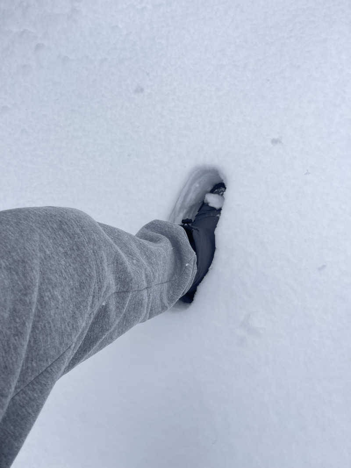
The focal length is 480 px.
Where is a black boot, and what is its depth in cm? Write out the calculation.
Location: (203, 235)
Opposite edges: (189, 301), (216, 183)
Apparent size = √((216 − 189)² + (301 − 183)²) = 121 px
Physical size ≈ 28.0 cm
Depth = focal length × physical size / apparent size = 480 × 28.0 / 121 = 111.1 cm
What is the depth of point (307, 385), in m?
1.012
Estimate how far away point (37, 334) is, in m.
0.578
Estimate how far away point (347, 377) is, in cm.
100.9
